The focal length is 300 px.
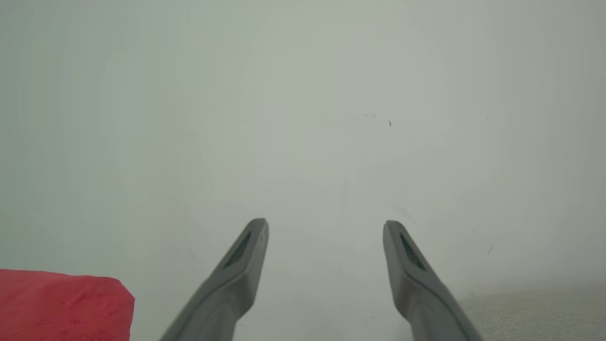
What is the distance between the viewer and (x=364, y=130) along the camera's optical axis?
1.684ft

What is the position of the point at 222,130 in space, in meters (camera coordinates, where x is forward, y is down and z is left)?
(0.555, -0.071, 0.144)

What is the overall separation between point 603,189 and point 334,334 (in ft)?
1.92

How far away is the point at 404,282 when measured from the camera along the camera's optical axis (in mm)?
77

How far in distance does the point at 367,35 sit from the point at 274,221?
0.36 metres

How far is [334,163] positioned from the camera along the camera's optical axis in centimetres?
53.2

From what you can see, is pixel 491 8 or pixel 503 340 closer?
pixel 503 340

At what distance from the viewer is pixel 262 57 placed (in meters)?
0.52

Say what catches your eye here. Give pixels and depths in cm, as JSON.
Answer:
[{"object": "wall", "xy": [331, 91], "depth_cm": 51.2}]

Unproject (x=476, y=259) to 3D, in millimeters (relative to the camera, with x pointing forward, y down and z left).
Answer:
(518, 168, -332)

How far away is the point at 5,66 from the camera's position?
60.1cm

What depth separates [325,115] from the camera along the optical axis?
52.0cm

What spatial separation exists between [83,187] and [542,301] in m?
0.82

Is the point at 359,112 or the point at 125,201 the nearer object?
the point at 359,112

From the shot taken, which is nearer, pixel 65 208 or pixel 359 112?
pixel 359 112

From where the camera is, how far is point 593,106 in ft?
1.44

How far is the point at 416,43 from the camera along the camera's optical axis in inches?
18.74

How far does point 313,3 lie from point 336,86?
0.13 meters
